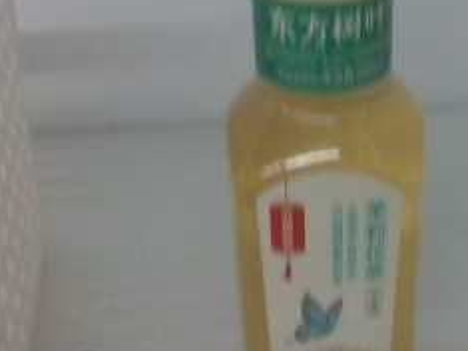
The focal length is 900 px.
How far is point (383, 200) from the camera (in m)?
0.260
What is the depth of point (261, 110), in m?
0.255
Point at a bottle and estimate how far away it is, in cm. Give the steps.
Position in the image: (323, 116)
Opposite edges: (230, 156), (423, 156)
Apparent span = 423 - 230 = 193 px
Actual span ≈ 5.6 cm
Depth = focal length * actual span / apparent span = 900 * 5.6 / 193 = 26.1 cm
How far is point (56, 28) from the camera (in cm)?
50.0
